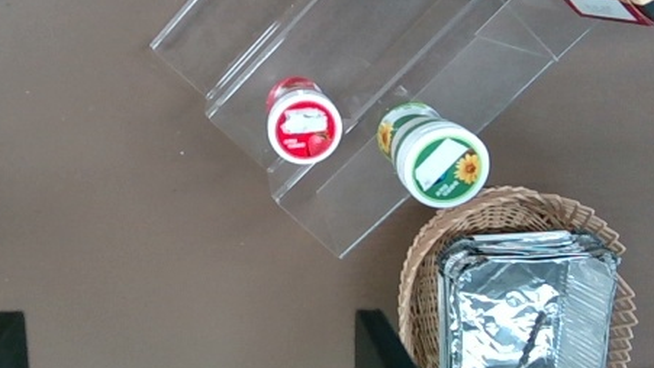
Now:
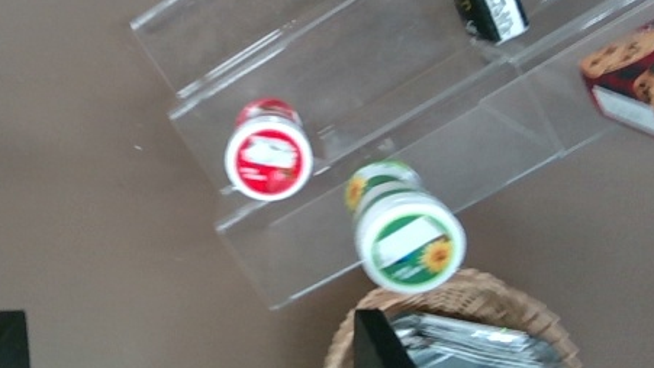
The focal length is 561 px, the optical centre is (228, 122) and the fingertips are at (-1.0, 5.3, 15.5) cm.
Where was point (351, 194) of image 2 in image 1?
[383, 139]
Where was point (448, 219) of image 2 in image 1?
[470, 136]
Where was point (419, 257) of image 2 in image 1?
[454, 173]
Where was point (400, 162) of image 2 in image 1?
[418, 102]
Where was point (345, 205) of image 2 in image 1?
[381, 150]
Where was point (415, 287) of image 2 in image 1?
[457, 199]
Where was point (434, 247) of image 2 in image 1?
[464, 161]
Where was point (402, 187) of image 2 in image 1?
[424, 120]
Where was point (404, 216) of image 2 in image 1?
[431, 142]
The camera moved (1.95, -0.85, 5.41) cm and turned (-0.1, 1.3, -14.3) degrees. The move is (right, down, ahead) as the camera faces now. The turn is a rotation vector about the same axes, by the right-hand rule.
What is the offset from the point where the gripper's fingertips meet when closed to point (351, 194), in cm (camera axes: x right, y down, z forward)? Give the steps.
In image 1: (383, 139)
Lens distortion: small
With the camera's turn undone = (383, 139) rotated by (0.1, -1.3, 14.3) degrees = (361, 174)
Shift in y = 174 - 194 = -20 px
Pixels from centre = 174 - 122 = 52 px
Depth = (focal length · move down - pixels from centre · move ahead) / shift = (561 · (-0.85) - 52 · 5.41) / (-20) = (-476.85 - 281.32) / (-20) = -758.17 / (-20) = 37.9 cm
Right of the camera = (x - centre x) · depth / focal length = (351 - 228) · 37.9 / 561 = 8.3 cm
Down from the camera = (y - centre y) · depth / focal length = (194 - 122) · 37.9 / 561 = 4.9 cm
From the fingertips = (right, down, depth) - fingertips = (8.3, 4.9, 37.9) - (-1.0, 5.3, 15.5) = (9.3, -0.4, 22.4) cm
Between the fingers? no
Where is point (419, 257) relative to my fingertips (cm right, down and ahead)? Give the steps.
In image 1: (454, 173)
Lens distortion: small
With the camera's turn undone = (454, 173) rotated by (0.1, -1.3, 14.3) degrees = (420, 224)
Shift in y = 224 - 257 = -33 px
Pixels from centre = 224 - 122 = 102 px
Depth = (focal length · move down - pixels from centre · move ahead) / shift = (561 · (-0.85) - 102 · 5.41) / (-33) = (-476.85 - 551.82) / (-33) = -1028.67 / (-33) = 31.2 cm
Right of the camera = (x - centre x) · depth / focal length = (419 - 228) · 31.2 / 561 = 10.6 cm
Down from the camera = (y - centre y) · depth / focal length = (257 - 122) · 31.2 / 561 = 7.5 cm
From the fingertips = (right, down, depth) - fingertips = (10.6, 7.5, 31.2) - (-1.0, 5.3, 15.5) = (11.6, 2.2, 15.7) cm
Between the fingers? no
